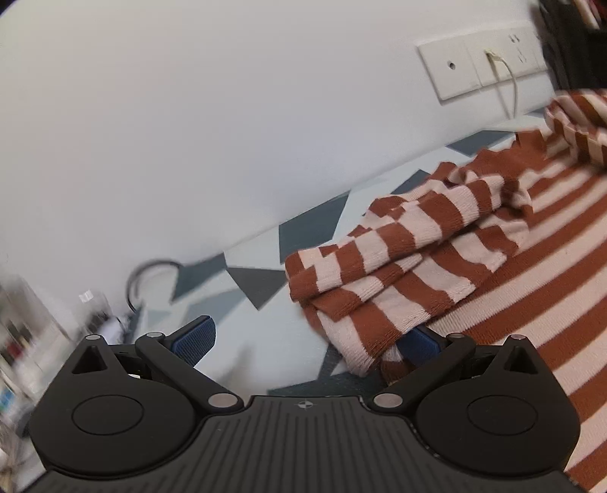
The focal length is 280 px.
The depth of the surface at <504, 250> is 0.14 meters.
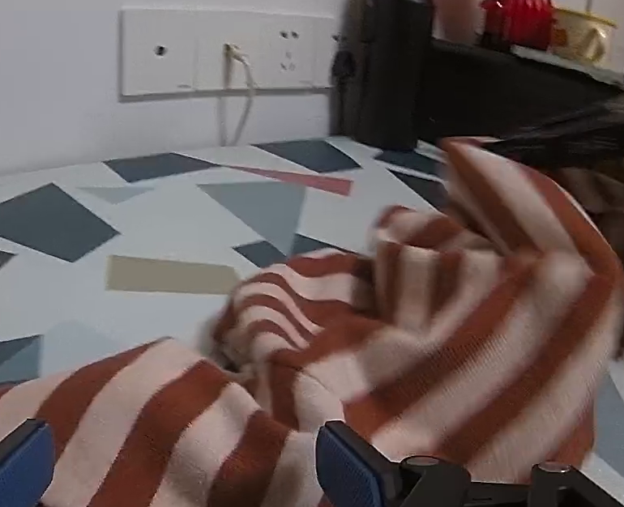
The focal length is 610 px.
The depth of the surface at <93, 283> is 0.33 meters.
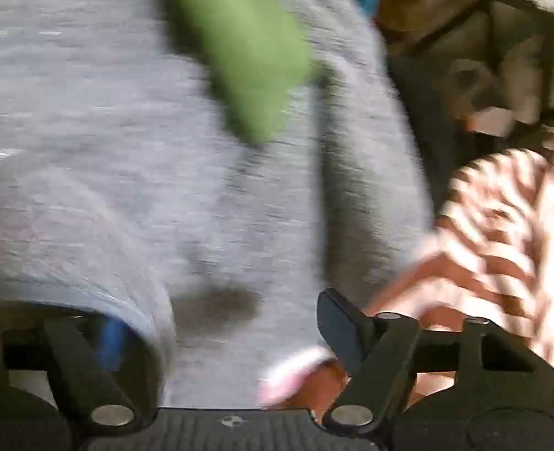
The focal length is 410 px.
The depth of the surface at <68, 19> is 0.15 meters.
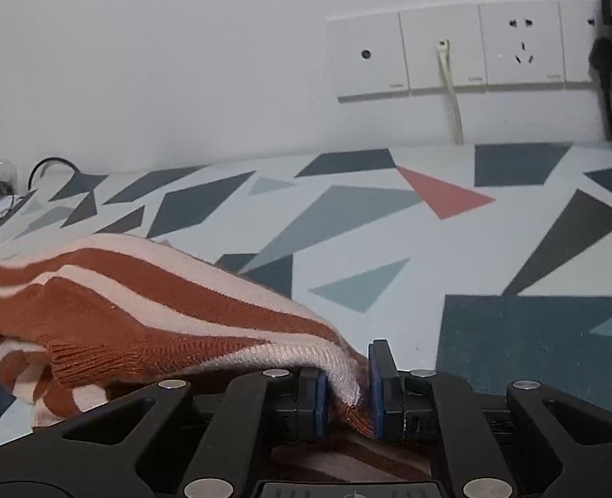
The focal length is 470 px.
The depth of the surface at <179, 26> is 0.55 meters.
